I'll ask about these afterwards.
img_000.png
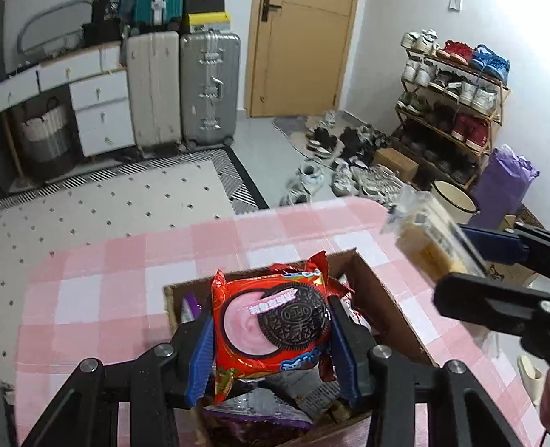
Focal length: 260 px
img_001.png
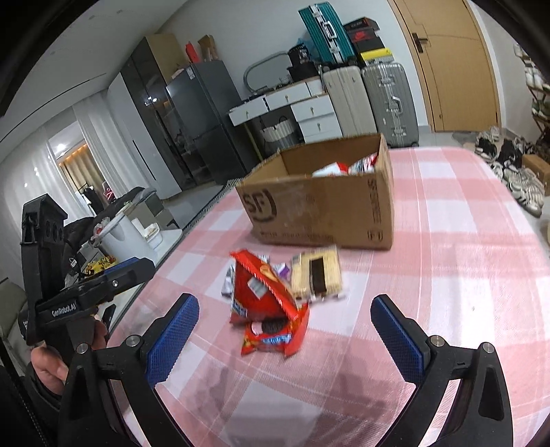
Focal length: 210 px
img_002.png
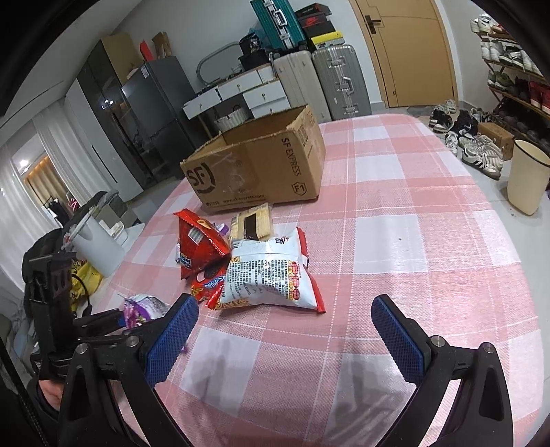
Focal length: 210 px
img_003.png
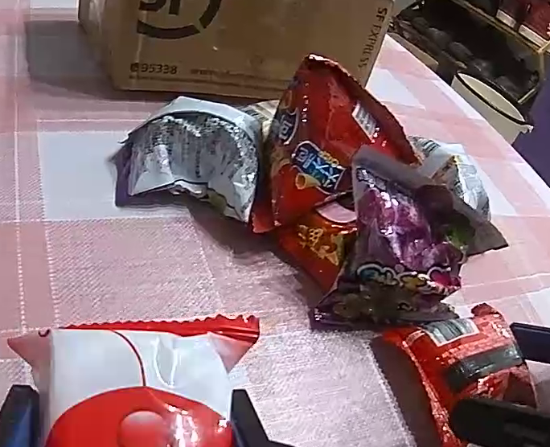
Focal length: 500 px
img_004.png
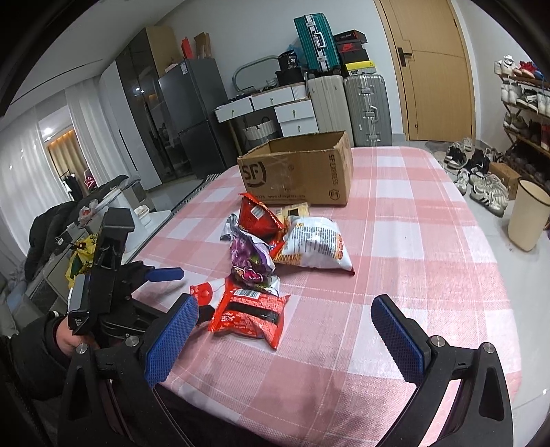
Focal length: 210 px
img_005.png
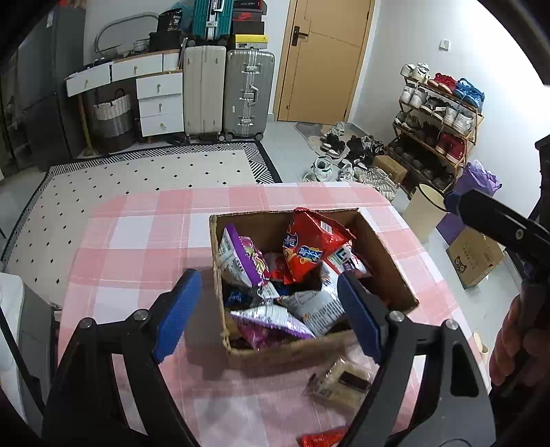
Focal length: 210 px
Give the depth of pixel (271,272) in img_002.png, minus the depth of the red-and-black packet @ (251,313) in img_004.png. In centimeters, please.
-5cm
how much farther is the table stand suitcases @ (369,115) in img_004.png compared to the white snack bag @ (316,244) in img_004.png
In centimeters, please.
approximately 151cm
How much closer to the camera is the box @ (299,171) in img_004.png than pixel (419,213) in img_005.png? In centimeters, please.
81cm
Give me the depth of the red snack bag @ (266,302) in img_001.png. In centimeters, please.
approximately 20cm
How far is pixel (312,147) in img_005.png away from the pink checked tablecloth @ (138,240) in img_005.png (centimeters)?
approximately 208cm
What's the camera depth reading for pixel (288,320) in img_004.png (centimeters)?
approximately 24cm
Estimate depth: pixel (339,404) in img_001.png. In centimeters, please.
approximately 15cm
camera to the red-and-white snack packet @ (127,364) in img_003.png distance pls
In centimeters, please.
approximately 10cm
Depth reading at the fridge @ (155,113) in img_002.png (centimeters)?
approximately 193cm
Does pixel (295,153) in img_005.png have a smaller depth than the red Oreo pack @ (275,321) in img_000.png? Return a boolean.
false
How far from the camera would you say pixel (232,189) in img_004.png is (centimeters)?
approximately 64cm
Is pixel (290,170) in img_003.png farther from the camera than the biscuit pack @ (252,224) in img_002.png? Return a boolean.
false
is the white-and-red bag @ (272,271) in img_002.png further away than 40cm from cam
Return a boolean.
false
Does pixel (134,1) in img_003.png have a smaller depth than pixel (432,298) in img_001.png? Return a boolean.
false
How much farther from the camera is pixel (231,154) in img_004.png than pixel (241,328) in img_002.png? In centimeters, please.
247cm
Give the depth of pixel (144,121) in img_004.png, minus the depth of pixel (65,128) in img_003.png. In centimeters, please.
218cm
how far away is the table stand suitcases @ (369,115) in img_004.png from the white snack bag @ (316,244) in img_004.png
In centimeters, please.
approximately 214cm
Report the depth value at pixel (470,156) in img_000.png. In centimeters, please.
approximately 148cm
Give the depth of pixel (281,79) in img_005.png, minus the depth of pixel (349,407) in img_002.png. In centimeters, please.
218cm
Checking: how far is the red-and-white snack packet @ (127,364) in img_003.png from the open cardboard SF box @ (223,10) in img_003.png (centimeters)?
approximately 29cm
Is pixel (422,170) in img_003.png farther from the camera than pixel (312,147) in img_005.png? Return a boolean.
false
